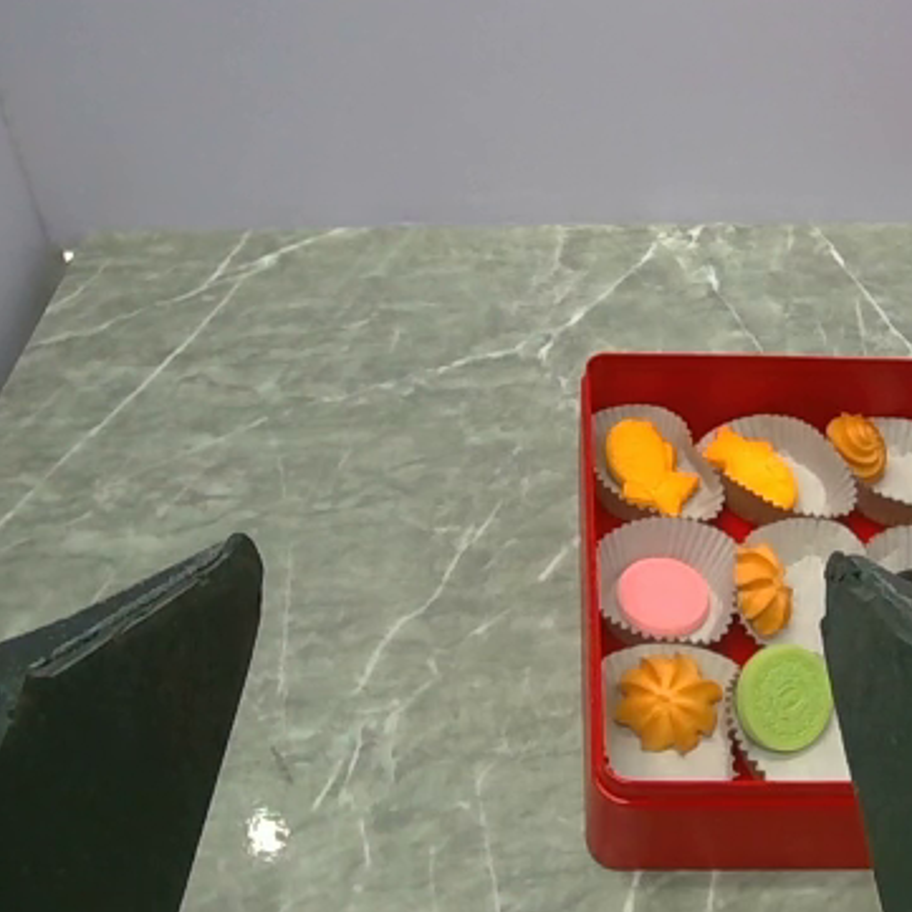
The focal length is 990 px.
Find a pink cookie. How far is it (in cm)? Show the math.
Location: (663, 592)
Endpoints: (620, 598), (708, 598)
Apparent size = 708 - 620 = 88 px
True size ≈ 4.2 cm
Distance from the camera = focal length * true size / apparent size = 990 * 4.2 / 88 = 47.2 cm
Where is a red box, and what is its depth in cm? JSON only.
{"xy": [645, 824], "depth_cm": 35.7}
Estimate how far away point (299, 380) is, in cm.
59.4
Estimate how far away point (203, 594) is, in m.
0.13
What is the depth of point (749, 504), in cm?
50.1
